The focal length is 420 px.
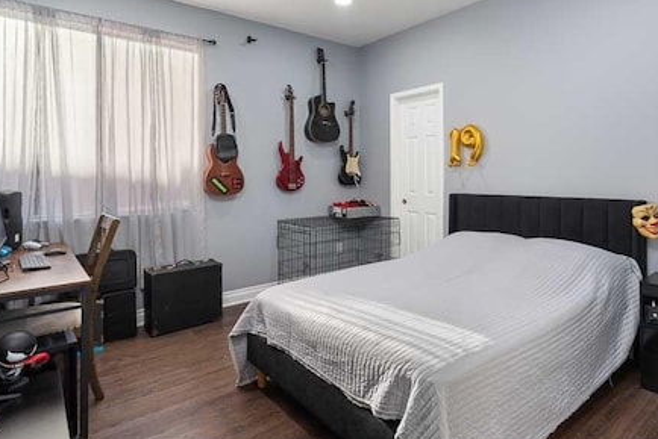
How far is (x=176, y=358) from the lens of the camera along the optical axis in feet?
9.87

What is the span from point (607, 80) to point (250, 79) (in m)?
3.02

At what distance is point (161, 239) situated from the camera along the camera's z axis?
3661 millimetres

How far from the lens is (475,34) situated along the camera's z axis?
3.41 m

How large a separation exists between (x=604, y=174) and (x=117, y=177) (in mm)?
3623

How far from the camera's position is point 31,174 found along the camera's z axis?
3.12m

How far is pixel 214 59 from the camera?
3.78 meters

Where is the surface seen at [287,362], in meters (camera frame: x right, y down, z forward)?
(-0.20, 0.71, 2.17)

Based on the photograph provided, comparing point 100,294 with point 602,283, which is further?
point 100,294

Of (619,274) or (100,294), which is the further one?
(100,294)

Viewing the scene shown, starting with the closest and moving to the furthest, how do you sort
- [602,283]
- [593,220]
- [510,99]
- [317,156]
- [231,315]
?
[602,283] → [593,220] → [510,99] → [231,315] → [317,156]

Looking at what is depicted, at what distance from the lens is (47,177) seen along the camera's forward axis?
10.4 ft

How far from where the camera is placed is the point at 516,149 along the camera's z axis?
3188 mm

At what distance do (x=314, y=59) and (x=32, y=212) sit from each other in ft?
9.31

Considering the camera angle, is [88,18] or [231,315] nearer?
[88,18]

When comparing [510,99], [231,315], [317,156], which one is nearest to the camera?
[510,99]

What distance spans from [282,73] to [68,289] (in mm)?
2941

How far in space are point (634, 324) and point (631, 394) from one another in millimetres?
381

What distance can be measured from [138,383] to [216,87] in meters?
2.46

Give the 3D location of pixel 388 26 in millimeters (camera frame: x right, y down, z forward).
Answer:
(618, -1977, 4047)

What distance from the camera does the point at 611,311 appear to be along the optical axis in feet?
7.28

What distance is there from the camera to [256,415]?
7.49ft

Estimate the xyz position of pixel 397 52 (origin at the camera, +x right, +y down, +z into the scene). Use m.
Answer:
(0.74, -1.79, 4.24)
